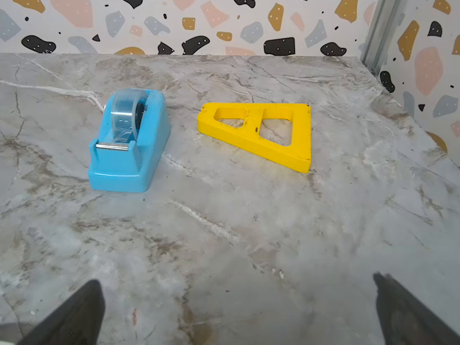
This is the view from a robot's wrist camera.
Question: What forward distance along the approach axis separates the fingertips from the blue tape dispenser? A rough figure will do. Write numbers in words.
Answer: thirteen centimetres

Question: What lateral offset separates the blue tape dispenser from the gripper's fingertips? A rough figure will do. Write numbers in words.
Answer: nine centimetres to the left

